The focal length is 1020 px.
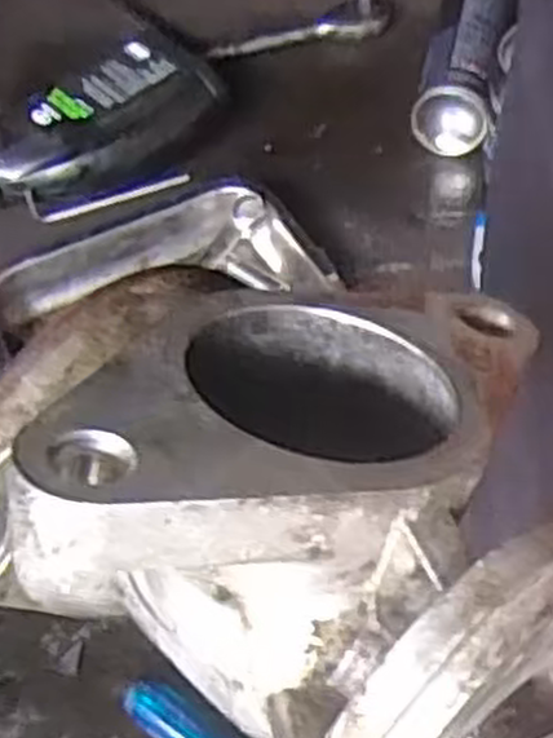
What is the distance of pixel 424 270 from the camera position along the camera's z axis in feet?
2.747

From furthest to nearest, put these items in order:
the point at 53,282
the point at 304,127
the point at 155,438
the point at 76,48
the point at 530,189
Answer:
the point at 76,48 → the point at 304,127 → the point at 53,282 → the point at 530,189 → the point at 155,438

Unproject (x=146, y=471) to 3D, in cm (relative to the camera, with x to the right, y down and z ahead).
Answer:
(-1.5, 1.2, 11.8)

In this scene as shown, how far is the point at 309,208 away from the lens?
0.888m

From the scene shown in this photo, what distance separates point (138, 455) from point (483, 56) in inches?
32.39

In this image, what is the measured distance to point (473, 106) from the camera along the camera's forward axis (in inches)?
33.57

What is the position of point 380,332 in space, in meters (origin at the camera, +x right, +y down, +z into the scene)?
(0.016, -0.005, 0.159)

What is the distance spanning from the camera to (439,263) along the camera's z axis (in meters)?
0.843

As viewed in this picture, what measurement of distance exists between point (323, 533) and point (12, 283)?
2.324ft

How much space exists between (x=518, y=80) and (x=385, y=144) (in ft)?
1.729

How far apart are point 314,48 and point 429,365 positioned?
879 mm

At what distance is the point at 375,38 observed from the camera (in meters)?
0.969

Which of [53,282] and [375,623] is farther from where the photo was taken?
[53,282]

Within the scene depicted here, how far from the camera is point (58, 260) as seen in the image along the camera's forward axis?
0.808m

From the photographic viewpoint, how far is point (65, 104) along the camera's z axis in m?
0.879

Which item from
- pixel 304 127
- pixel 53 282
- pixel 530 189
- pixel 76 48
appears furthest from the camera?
pixel 76 48

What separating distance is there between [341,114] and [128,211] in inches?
8.45

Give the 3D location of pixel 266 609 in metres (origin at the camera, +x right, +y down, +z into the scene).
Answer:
(-0.001, 0.032, 0.134)

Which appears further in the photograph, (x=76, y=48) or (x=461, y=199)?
(x=76, y=48)

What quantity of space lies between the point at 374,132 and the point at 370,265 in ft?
0.454

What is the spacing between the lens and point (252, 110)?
95.4 cm

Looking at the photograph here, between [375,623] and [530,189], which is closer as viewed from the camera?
[375,623]

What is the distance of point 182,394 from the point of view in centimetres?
13.2
